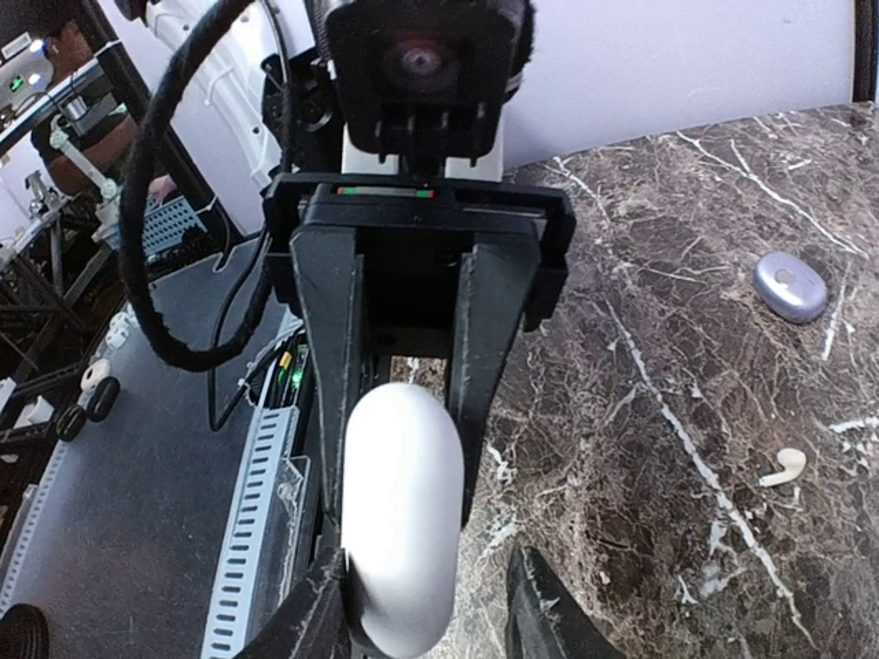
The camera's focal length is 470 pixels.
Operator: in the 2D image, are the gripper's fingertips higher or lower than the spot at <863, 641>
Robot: higher
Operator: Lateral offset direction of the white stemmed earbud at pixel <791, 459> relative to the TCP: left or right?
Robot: right
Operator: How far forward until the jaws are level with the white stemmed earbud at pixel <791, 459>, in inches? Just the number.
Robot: 4
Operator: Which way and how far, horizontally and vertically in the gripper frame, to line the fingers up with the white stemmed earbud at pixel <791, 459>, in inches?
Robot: 8 to the right; 3 down
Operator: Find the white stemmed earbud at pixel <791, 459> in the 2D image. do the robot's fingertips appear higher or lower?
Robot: lower
